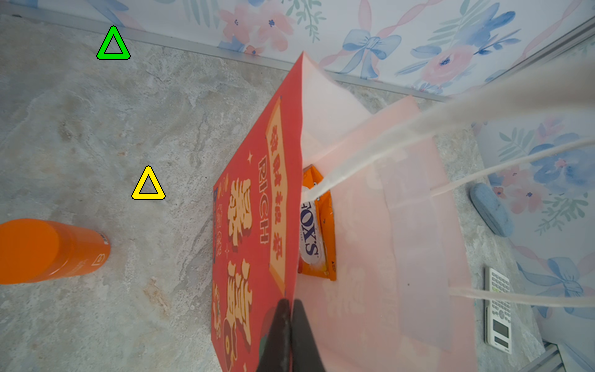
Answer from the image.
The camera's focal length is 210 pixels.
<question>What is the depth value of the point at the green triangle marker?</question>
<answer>13.7 inches</answer>
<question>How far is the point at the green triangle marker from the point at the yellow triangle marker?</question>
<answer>9.3 inches</answer>
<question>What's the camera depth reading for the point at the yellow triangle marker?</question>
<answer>12.4 inches</answer>
